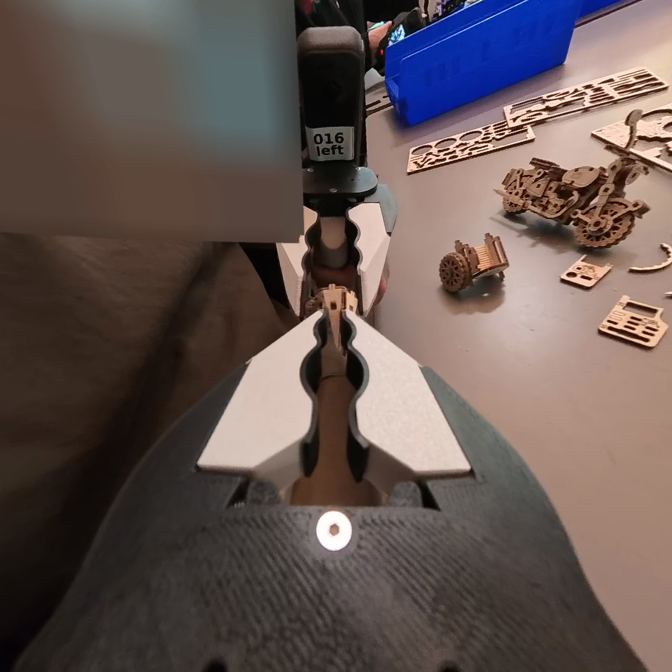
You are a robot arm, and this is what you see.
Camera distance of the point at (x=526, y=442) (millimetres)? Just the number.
170
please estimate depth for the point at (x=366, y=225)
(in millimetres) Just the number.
198
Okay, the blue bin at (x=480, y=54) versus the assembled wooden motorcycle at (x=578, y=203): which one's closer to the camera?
assembled wooden motorcycle
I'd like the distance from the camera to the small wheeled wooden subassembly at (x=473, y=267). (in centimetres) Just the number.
23.5
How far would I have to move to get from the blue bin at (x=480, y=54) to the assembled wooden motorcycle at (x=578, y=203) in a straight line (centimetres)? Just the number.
42.7
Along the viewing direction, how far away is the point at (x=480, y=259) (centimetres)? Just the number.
23.1
